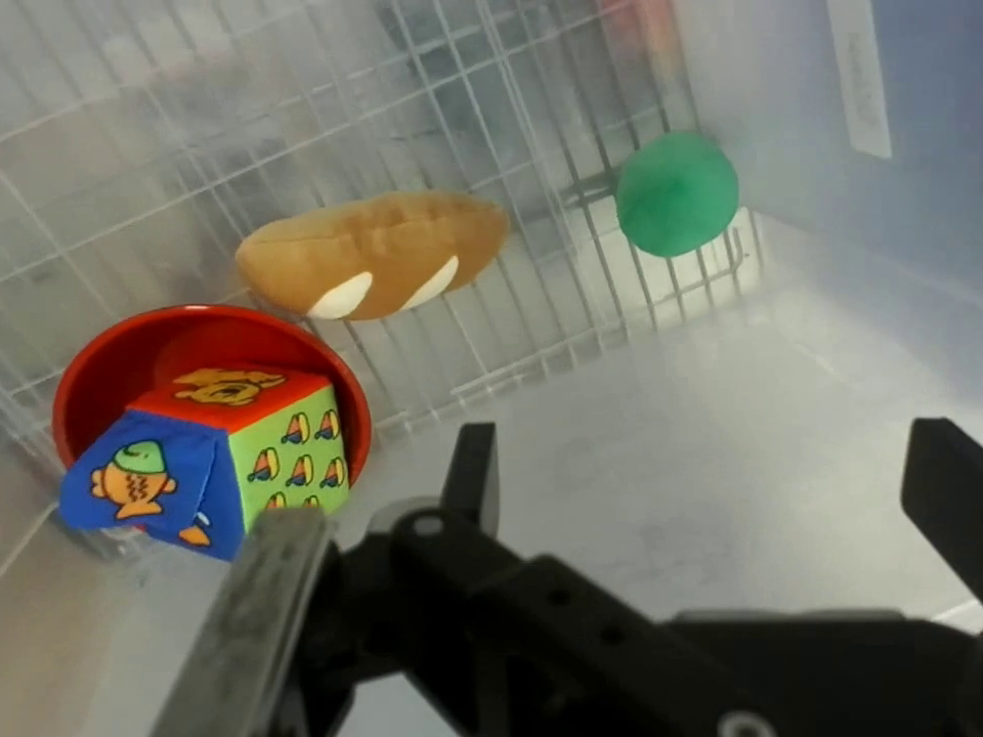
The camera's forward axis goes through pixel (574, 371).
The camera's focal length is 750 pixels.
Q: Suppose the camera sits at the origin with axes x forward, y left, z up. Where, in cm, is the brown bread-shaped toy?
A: [39.0, 10.2, 6.2]
